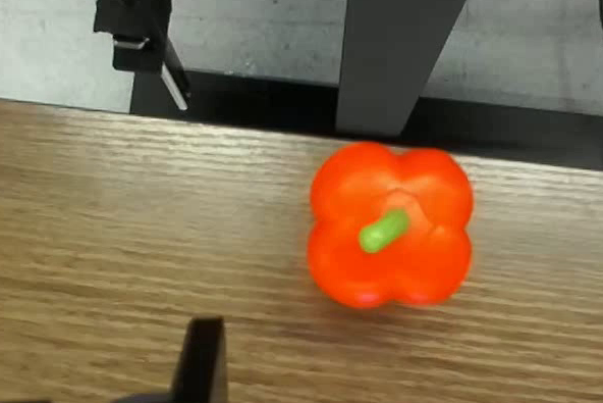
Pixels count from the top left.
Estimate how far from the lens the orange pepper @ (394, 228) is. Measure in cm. 19.1 cm from the camera.
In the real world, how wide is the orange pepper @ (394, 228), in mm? Approximately 40 mm.
